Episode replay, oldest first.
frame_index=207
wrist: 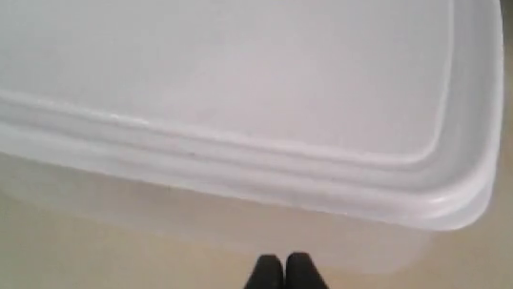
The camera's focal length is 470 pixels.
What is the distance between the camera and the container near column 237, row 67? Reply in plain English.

The distance between the lens and the container near column 237, row 67 is 14.6 centimetres.

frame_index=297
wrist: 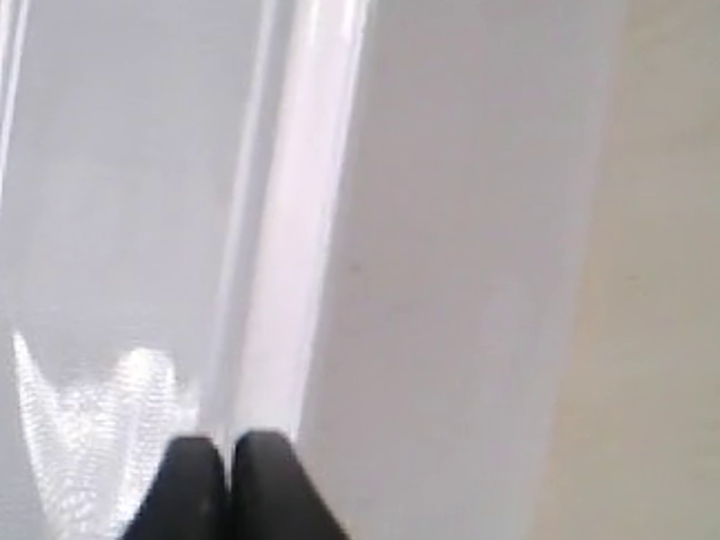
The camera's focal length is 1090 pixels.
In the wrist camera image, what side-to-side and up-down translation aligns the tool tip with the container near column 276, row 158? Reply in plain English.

To center the container near column 276, row 158 on the tool axis, the gripper moves 0.8 centimetres to the right and 2.8 centimetres up.

